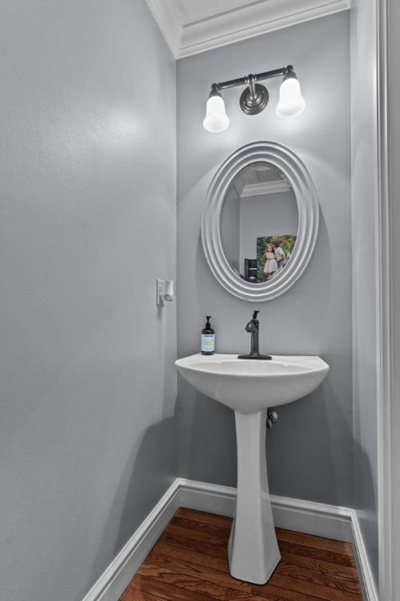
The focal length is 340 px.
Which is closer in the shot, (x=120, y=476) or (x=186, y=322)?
(x=120, y=476)

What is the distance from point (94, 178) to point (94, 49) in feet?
1.39

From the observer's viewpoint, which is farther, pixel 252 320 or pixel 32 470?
pixel 252 320

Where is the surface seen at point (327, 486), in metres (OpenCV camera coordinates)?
(0.57, 0.83, 1.50)

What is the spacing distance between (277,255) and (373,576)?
1.21m

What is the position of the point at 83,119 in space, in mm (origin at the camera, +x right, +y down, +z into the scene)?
(-358, -557, 1035)

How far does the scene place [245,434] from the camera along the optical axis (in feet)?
4.29

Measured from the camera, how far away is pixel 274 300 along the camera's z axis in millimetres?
1600

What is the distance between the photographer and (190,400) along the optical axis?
5.67 feet

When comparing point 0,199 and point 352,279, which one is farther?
point 352,279

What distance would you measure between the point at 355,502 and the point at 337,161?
4.83 feet

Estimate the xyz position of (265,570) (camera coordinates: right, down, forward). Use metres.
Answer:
(0.24, 0.99, 1.25)

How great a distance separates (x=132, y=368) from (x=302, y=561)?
1.02 m

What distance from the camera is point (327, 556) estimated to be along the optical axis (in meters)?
1.37

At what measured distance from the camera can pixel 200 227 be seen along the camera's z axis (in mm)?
1723

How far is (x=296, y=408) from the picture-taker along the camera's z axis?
156 centimetres

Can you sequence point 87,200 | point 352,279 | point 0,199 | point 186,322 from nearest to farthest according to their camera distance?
point 0,199 < point 87,200 < point 352,279 < point 186,322

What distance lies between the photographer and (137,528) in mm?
1330

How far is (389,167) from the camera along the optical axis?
86 centimetres

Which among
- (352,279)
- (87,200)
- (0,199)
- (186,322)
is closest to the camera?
(0,199)

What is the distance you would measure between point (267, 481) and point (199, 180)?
147cm

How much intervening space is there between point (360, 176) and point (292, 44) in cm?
82

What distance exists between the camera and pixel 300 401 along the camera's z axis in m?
1.55
